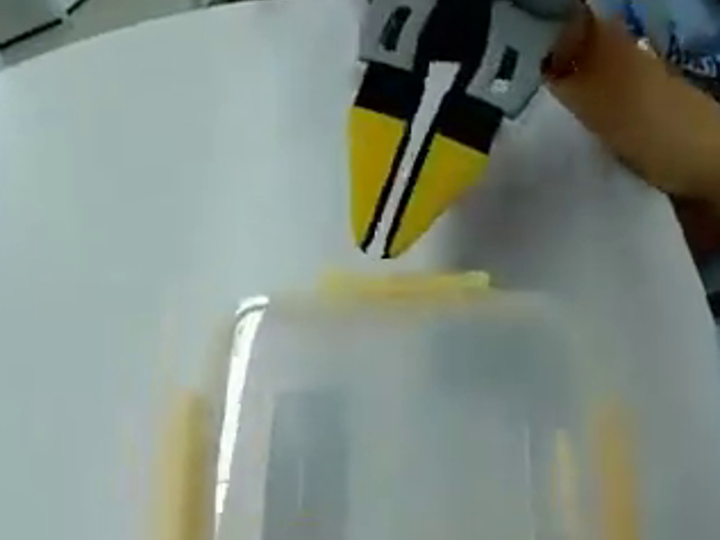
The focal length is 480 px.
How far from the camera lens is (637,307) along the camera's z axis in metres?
0.248

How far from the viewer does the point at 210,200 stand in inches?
12.36

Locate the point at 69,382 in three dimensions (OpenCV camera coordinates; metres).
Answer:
(-0.173, 0.058, 0.240)

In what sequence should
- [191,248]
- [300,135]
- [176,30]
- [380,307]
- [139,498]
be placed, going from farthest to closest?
[176,30], [300,135], [191,248], [380,307], [139,498]

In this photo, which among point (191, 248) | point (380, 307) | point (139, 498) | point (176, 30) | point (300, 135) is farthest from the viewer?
point (176, 30)

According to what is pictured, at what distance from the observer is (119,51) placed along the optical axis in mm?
507

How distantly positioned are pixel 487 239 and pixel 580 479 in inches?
5.78

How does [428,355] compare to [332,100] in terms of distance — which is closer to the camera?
[428,355]

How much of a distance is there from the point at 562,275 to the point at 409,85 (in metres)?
0.152

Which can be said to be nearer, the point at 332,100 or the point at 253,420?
the point at 253,420

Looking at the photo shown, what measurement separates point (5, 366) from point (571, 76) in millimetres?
410

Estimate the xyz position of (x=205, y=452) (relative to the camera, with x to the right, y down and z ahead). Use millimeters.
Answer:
(-77, 87, 213)

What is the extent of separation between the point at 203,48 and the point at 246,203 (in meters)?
0.273

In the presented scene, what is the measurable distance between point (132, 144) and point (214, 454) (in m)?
0.283

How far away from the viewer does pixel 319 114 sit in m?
0.363

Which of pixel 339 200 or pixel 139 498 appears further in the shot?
pixel 339 200

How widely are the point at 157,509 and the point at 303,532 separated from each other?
0.245ft

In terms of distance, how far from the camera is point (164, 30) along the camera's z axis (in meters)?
0.523

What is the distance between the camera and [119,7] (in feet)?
8.746

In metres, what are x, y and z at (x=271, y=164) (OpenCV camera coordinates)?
(-0.062, -0.076, 0.331)

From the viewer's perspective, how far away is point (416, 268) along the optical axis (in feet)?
0.882

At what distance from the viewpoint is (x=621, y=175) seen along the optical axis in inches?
12.39

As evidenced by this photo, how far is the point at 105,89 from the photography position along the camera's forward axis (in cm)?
44.5
